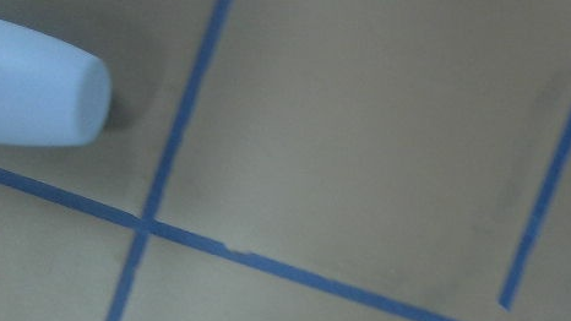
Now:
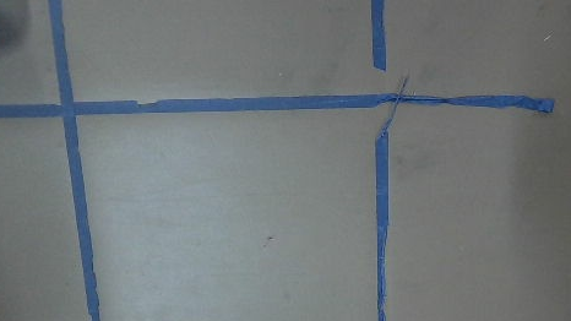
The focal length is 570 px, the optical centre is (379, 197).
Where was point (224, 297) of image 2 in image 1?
out of view
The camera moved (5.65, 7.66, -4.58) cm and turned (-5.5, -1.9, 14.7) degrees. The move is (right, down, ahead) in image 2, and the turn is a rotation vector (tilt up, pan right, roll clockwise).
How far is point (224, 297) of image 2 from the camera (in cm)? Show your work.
Same point in image 1: out of view, so can't triangulate
Estimated depth ≈ 48.1 cm
